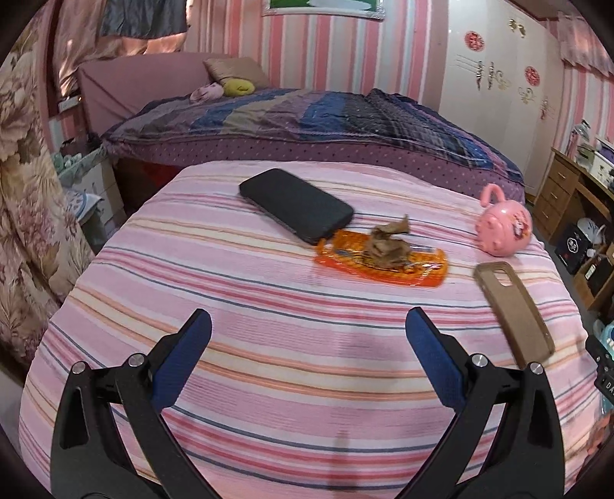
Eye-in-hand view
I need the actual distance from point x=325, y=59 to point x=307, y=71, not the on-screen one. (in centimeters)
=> 24.8
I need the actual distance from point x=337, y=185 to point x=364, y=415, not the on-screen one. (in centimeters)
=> 29.8
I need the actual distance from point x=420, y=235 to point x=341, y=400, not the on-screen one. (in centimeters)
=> 22.2
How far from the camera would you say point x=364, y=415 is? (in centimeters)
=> 13.1
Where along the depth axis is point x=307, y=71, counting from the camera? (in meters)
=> 2.098
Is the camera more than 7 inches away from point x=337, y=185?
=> yes
